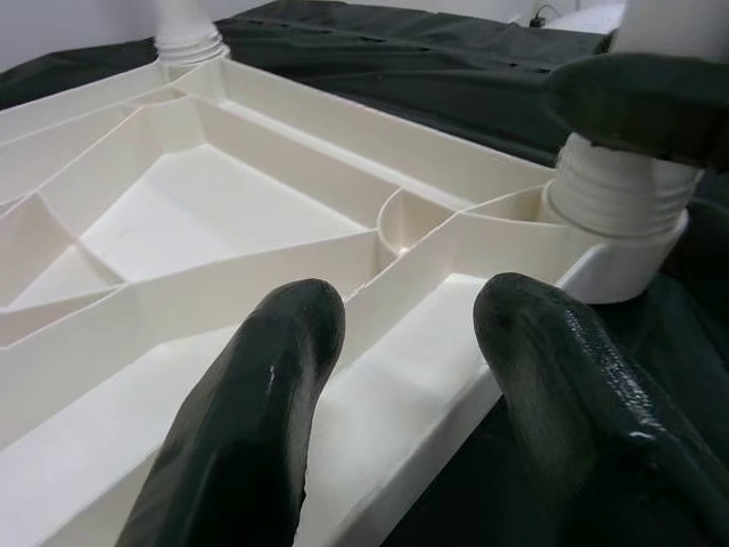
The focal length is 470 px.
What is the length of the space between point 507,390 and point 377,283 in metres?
0.087

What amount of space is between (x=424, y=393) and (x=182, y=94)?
0.878 ft

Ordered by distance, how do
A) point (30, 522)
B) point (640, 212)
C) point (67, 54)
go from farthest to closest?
point (67, 54) > point (640, 212) > point (30, 522)

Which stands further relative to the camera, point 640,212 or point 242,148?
point 242,148

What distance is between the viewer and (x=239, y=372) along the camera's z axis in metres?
0.063

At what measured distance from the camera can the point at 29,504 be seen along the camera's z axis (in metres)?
0.134

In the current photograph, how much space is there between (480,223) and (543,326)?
0.408 feet

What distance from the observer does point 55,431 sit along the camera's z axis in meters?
0.157

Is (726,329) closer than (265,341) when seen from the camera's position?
No

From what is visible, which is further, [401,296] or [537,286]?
[401,296]

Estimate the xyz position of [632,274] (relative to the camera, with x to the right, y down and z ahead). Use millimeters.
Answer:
(106, 0, 182)

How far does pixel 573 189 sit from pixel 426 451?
0.374ft

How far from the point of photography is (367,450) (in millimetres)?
136

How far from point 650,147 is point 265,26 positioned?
1.721 ft

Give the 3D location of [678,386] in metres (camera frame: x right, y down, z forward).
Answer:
(0.112, 0.041, 0.163)

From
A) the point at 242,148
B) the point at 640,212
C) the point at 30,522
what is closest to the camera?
the point at 30,522

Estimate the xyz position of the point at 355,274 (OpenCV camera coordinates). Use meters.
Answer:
(-0.005, 0.000, 0.204)

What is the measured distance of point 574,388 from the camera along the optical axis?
0.203 ft

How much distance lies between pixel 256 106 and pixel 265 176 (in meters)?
0.078

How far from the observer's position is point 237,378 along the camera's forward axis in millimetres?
62

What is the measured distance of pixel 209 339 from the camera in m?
0.178

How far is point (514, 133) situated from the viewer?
316 mm

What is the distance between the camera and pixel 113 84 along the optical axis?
32.1cm
